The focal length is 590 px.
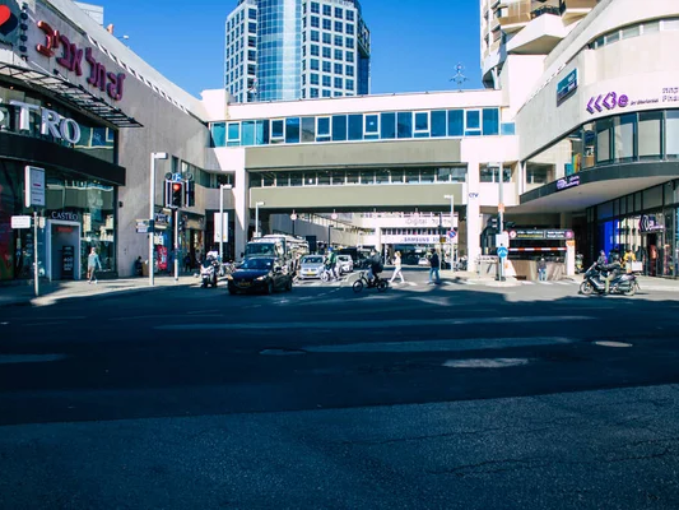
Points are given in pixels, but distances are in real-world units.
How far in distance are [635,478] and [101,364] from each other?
684 cm

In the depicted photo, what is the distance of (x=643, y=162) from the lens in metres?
30.9

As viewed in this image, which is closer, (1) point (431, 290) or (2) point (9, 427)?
(2) point (9, 427)

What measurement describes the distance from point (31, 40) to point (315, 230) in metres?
55.5

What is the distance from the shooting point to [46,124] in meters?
26.4

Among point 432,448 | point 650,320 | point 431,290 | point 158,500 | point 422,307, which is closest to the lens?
point 158,500

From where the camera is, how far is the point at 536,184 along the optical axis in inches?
1752

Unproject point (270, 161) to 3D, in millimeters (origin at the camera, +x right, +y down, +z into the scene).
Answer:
(-5895, -8035, 50807)

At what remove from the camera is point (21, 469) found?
4.36 m

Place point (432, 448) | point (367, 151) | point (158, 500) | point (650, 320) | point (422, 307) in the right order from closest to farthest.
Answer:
point (158, 500) < point (432, 448) < point (650, 320) < point (422, 307) < point (367, 151)

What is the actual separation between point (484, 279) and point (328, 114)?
22.8 meters

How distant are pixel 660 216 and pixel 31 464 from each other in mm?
35402

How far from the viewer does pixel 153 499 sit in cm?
383

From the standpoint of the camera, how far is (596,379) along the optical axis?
7272 mm

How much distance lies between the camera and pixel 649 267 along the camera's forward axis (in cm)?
3490

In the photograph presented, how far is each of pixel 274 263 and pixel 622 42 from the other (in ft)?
76.6

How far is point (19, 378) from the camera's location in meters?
7.38

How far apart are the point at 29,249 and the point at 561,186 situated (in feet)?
97.7

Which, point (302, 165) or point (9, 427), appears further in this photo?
point (302, 165)

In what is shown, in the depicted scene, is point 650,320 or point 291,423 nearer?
point 291,423

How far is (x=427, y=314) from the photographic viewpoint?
49.2 ft

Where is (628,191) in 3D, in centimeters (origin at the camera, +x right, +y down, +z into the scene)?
(1810, -395, 3675)

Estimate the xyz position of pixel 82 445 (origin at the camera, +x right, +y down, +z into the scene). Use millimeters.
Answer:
(-2113, 1564, 4886)
